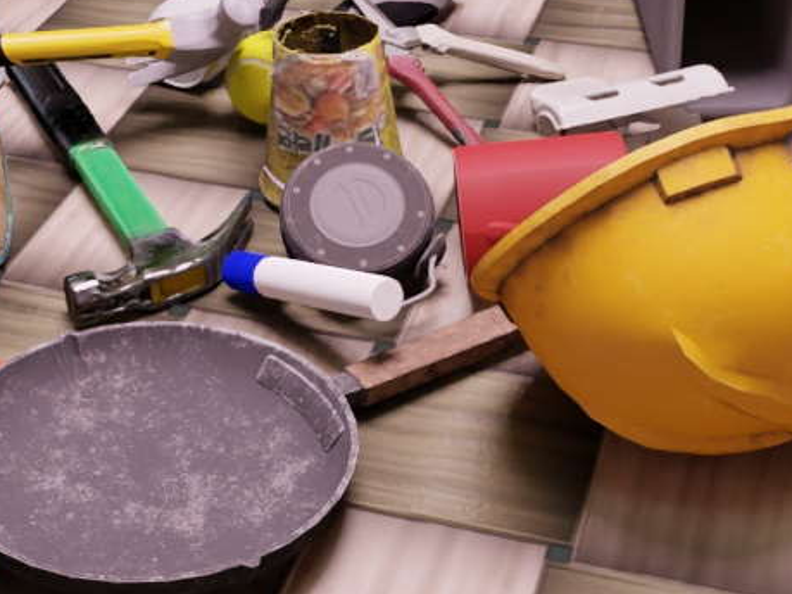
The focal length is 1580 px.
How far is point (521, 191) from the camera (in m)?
0.861
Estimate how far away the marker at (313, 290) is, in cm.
88.1
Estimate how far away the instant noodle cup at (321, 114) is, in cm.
100.8
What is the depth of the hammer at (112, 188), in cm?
104.6
